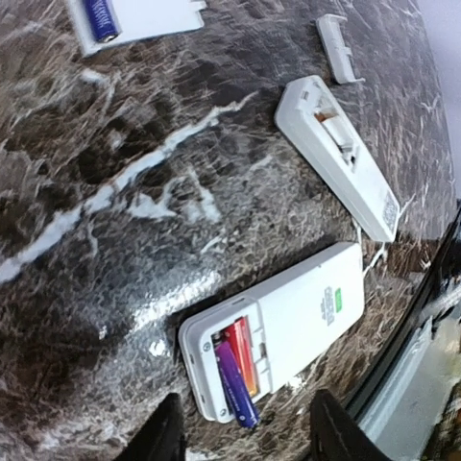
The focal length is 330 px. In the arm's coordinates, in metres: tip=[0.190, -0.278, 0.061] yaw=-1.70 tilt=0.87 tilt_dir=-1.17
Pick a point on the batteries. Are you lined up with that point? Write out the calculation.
Batteries: pixel (231, 364)
Going straight down, the gripper lands at: (162, 361)
Gap right in the picture ≈ 0.024 m
Gap up in the picture ≈ -0.003 m
Picture right, in the arm's axes = (cos(yaw), sin(yaw)) = (cos(-1.70), sin(-1.70)) = (-0.129, -0.992)
Picture up, in the arm's axes = (-sin(yaw), cos(yaw)) = (0.992, -0.129)
Move = gap right · picture right + gap up · picture up = 0.024 · (-0.129, -0.992) + (-0.003) · (0.992, -0.129) = (-0.006, -0.023) m
Target = tip + move = (0.190, -0.278) + (-0.006, -0.023) = (0.184, -0.301) m
Distance to move = √((-0.006)² + (-0.023)²) = 0.024 m
Lined up (within 0.02 m)? 0.024 ≥ 0.02, so no
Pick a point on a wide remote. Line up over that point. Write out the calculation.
Wide remote: pixel (311, 312)
Going straight down, the gripper lands at: (162, 361)
Gap right in the picture ≈ 0.081 m
Gap up in the picture ≈ 0.008 m
Picture right, in the arm's axes = (cos(yaw), sin(yaw)) = (cos(-1.70), sin(-1.70)) = (-0.129, -0.992)
Picture up, in the arm's axes = (-sin(yaw), cos(yaw)) = (0.992, -0.129)
Move = gap right · picture right + gap up · picture up = 0.081 · (-0.129, -0.992) + 0.008 · (0.992, -0.129) = (-0.003, -0.081) m
Target = tip + move = (0.190, -0.278) + (-0.003, -0.081) = (0.187, -0.359) m
Distance to move = √((-0.003)² + (-0.081)²) = 0.081 m
Lined up before moving (within 0.02 m)? 0.081 ≥ 0.02, so no
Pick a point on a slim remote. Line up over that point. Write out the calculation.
Slim remote: pixel (340, 163)
Going straight down, the gripper lands at: (162, 361)
Gap right in the picture ≈ 0.104 m
Gap up in the picture ≈ 0.090 m
Picture right, in the arm's axes = (cos(yaw), sin(yaw)) = (cos(-1.70), sin(-1.70)) = (-0.129, -0.992)
Picture up, in the arm's axes = (-sin(yaw), cos(yaw)) = (0.992, -0.129)
Move = gap right · picture right + gap up · picture up = 0.104 · (-0.129, -0.992) + 0.090 · (0.992, -0.129) = (0.076, -0.115) m
Target = tip + move = (0.190, -0.278) + (0.076, -0.115) = (0.266, -0.393) m
Distance to move = √(0.076² + (-0.115)²) = 0.138 m
Lined up before moving (within 0.02 m)? 0.138 ≥ 0.02, so no
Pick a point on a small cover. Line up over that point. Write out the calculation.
Small cover: pixel (337, 47)
Going straight down, the gripper lands at: (162, 361)
Gap right in the picture ≈ 0.136 m
Gap up in the picture ≈ 0.185 m
Picture right, in the arm's axes = (cos(yaw), sin(yaw)) = (cos(-1.70), sin(-1.70)) = (-0.129, -0.992)
Picture up, in the arm's axes = (-sin(yaw), cos(yaw)) = (0.992, -0.129)
Move = gap right · picture right + gap up · picture up = 0.136 · (-0.129, -0.992) + 0.185 · (0.992, -0.129) = (0.166, -0.159) m
Target = tip + move = (0.190, -0.278) + (0.166, -0.159) = (0.356, -0.437) m
Distance to move = √(0.166² + (-0.159)²) = 0.230 m
Lined up before moving (within 0.02 m)? 0.230 ≥ 0.02, so no
